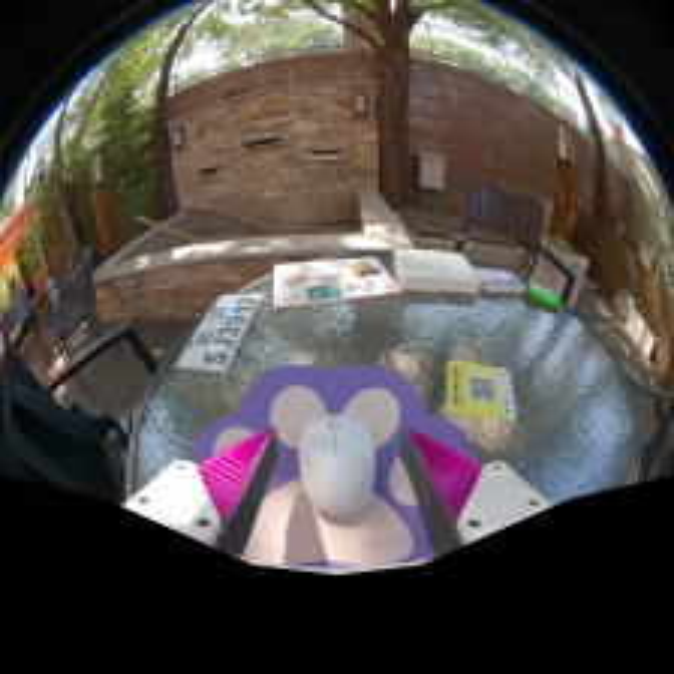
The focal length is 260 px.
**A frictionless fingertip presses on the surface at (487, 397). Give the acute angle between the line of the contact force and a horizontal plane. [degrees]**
89 degrees

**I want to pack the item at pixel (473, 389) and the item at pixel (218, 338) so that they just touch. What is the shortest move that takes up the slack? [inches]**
10.3 inches

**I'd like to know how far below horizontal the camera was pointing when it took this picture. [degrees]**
41 degrees

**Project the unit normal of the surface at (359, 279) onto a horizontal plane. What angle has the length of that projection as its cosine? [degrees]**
89 degrees

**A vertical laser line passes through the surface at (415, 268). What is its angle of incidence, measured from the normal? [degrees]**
2 degrees

